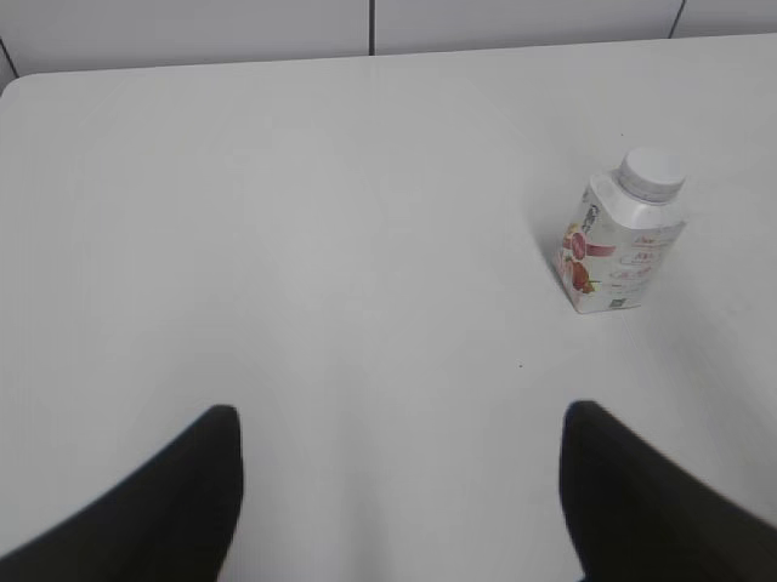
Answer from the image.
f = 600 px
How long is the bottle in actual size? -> Roughly 90 mm.
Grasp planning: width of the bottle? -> The bottle: about 44 mm.
